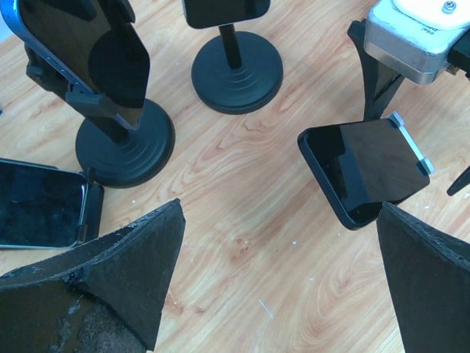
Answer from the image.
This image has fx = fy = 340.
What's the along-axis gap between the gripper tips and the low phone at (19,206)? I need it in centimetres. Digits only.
7.2
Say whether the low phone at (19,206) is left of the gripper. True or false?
True
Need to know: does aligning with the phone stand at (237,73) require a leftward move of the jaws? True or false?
True
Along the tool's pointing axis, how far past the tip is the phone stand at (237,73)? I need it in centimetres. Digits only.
25.8
